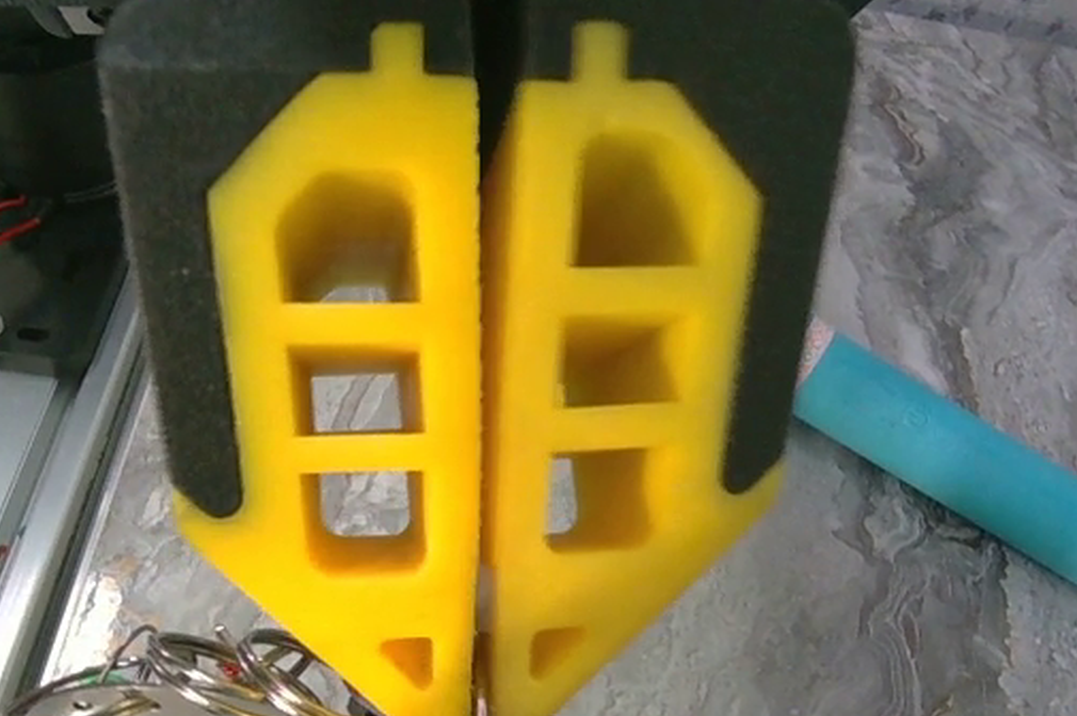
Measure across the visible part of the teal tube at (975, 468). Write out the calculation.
Actual size ≈ 3.1 cm
Endpoints: (952, 508), (998, 431)
Apparent size = √((998 − 952)² + (508 − 431)²) = 90 px
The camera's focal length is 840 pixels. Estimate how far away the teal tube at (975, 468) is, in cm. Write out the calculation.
Distance from the camera = focal length × actual size ÷ apparent size = 840 × 3.1 ÷ 90 = 28.9 cm
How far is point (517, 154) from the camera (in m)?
0.062
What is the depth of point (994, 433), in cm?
29.6
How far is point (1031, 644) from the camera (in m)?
0.290
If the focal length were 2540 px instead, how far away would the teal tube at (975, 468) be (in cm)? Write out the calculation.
Distance from the camera = focal length × actual size ÷ apparent size = 2540 × 3.1 ÷ 90 = 87.5 cm
